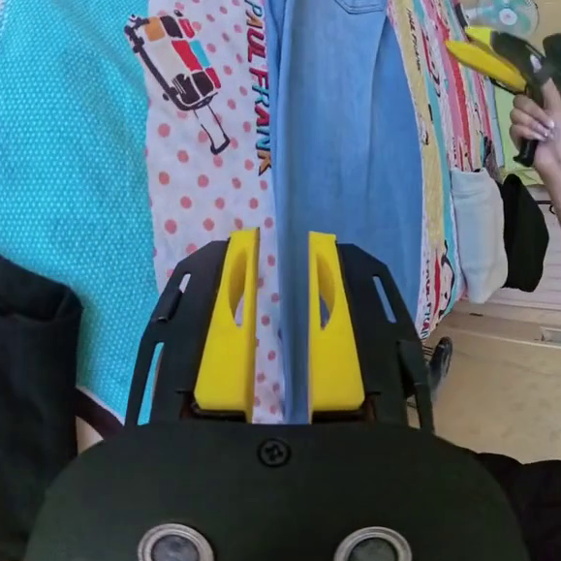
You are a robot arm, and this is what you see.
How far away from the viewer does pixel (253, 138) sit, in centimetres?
20.0

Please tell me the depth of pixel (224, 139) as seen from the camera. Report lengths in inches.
7.2

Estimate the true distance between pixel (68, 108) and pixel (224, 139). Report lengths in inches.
4.4

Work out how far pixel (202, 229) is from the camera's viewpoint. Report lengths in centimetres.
18.3

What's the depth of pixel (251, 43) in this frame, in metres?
0.181

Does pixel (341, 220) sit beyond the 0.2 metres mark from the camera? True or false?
True

